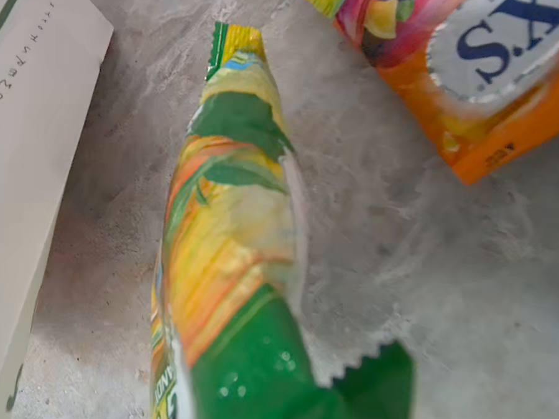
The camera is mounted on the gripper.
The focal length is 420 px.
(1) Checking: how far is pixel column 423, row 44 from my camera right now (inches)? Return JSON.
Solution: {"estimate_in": 7}
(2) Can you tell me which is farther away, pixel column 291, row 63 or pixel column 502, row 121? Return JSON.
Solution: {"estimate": "pixel column 291, row 63"}
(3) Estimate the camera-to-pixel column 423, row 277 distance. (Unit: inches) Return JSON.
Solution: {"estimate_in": 8}
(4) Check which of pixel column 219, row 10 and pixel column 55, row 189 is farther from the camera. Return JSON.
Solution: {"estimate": "pixel column 219, row 10"}
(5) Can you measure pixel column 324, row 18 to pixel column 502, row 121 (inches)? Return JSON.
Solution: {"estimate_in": 4}
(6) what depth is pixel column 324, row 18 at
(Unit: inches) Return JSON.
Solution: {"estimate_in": 9}
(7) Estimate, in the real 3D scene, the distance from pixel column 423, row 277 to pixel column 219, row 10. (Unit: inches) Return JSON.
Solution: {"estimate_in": 7}
